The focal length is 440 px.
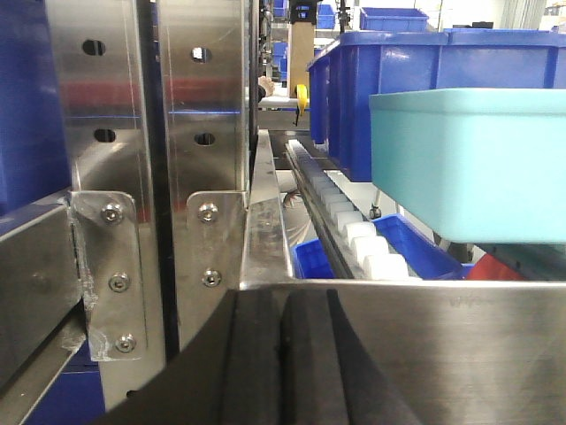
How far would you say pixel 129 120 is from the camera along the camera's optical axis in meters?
0.25

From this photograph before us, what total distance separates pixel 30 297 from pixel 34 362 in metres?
0.04

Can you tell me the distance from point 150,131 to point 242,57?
69mm

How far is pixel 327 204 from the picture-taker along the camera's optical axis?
1.460 feet

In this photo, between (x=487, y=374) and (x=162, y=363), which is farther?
(x=162, y=363)

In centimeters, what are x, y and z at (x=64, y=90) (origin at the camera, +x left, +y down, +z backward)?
(11.7, -5.6, -25.1)

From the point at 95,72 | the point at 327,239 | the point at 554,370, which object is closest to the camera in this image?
the point at 554,370

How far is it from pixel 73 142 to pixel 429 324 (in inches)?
8.71

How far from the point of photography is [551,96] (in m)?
0.27

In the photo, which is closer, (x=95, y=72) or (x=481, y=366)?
(x=481, y=366)

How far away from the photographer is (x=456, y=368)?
178 mm

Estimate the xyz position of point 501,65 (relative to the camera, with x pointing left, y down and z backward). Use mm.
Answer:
(-258, -137, -489)

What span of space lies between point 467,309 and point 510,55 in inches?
16.20

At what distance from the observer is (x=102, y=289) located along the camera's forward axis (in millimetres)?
287

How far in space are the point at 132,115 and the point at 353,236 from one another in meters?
0.17

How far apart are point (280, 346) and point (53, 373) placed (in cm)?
26.9

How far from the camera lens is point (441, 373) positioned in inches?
6.97

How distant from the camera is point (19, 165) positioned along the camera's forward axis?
32.0 cm

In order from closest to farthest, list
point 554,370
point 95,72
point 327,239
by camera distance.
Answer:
point 554,370
point 95,72
point 327,239

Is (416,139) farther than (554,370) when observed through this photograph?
Yes

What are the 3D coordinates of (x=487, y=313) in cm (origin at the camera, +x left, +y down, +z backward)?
(-8.9, 5.1, -17.9)

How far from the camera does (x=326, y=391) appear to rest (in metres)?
0.07

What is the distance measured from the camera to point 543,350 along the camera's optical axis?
0.19m
